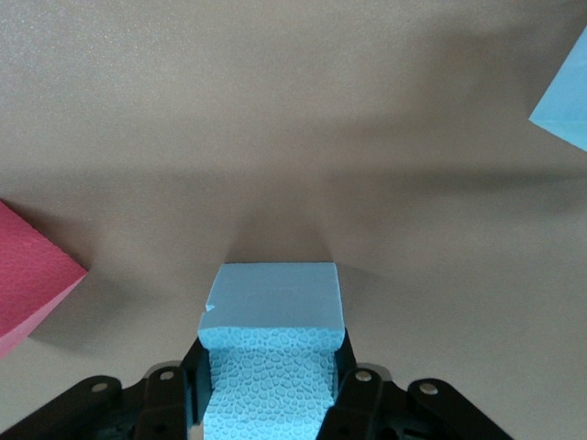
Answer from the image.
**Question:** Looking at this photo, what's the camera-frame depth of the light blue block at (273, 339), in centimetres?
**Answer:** ~12.6 cm

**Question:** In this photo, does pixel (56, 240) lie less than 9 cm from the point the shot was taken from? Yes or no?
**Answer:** no

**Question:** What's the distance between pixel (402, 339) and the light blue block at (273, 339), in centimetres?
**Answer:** ~10.0 cm

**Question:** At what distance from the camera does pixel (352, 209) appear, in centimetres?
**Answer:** ~17.5 cm

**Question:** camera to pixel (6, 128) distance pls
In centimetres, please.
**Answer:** ~16.5 cm

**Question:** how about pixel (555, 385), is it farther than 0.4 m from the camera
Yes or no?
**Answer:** no

